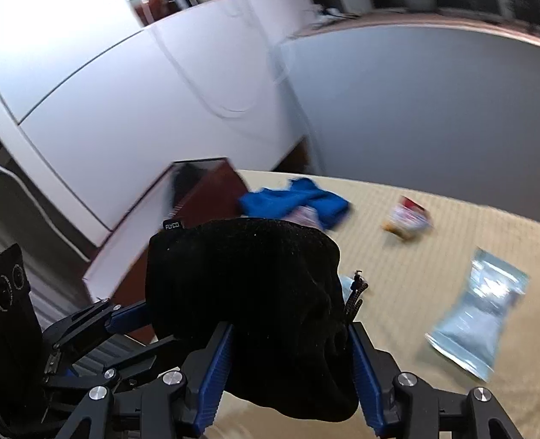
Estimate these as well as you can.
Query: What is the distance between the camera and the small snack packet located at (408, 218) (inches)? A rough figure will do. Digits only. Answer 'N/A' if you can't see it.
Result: 11
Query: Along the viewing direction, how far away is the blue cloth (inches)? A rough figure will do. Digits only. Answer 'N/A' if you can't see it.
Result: 13
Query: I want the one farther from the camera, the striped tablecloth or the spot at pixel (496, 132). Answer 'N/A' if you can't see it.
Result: N/A
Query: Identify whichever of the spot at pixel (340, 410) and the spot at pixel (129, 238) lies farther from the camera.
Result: spot at pixel (129, 238)
